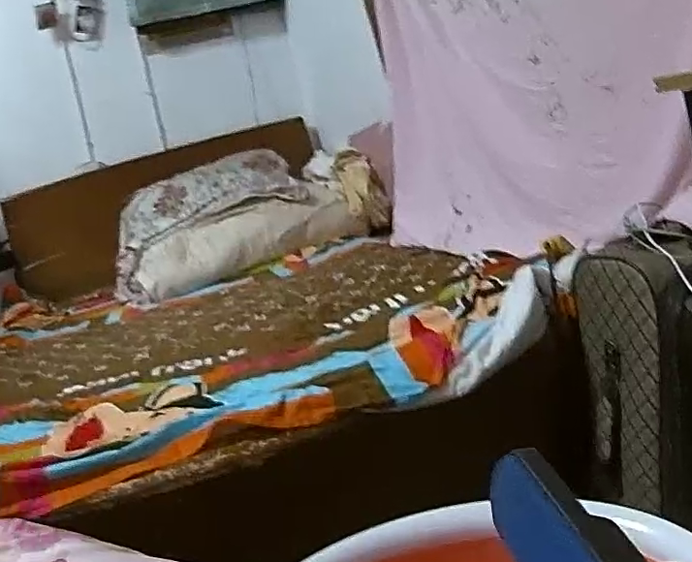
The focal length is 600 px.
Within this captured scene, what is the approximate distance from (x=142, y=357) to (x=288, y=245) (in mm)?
915

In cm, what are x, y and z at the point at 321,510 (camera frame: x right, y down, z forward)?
(-2.3, 28.3, 70.3)

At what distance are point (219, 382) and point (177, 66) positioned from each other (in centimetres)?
201.2

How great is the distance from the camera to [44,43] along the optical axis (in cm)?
231.2

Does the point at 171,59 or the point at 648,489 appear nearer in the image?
the point at 648,489

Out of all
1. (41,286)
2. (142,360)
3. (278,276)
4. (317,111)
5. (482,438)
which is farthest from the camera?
(317,111)

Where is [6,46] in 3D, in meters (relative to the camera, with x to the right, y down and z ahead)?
(-1.507, -1.091, 2.252)

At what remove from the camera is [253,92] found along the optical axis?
2660mm

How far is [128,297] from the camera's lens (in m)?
2.060

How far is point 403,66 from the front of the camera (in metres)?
1.713

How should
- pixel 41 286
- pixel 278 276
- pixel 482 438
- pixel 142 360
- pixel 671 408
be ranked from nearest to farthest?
pixel 671 408 < pixel 482 438 < pixel 142 360 < pixel 278 276 < pixel 41 286

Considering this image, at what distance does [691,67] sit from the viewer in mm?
834

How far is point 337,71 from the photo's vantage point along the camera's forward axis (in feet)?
7.572

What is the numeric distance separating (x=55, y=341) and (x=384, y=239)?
1.100 metres

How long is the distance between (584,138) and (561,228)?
0.209 metres

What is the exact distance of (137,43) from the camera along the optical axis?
96.84 inches

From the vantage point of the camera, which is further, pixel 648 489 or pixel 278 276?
pixel 278 276

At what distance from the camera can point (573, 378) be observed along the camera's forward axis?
2.667 feet

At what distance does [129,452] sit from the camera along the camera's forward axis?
677 millimetres

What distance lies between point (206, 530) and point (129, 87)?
2.310 meters

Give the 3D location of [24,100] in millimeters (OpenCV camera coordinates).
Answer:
(-1415, -828, 2314)

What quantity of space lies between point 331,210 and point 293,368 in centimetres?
130.4

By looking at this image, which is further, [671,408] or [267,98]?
[267,98]
